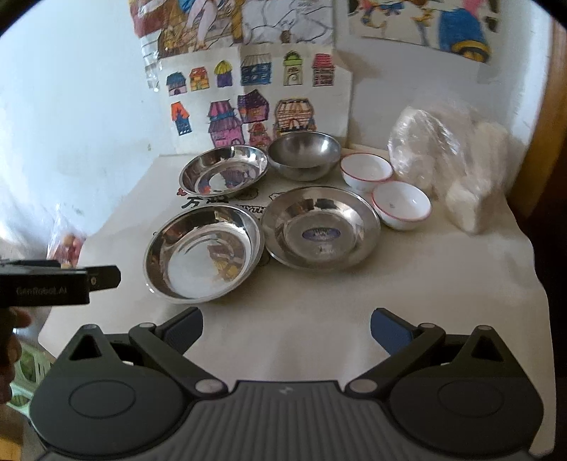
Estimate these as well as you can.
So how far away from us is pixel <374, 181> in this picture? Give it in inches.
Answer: 15 in
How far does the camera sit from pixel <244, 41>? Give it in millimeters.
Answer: 353 mm
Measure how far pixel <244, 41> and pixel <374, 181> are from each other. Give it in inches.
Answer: 13 in
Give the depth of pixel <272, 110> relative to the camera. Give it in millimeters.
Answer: 453 mm
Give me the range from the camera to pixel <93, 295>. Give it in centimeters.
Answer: 32 cm
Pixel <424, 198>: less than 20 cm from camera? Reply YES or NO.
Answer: NO
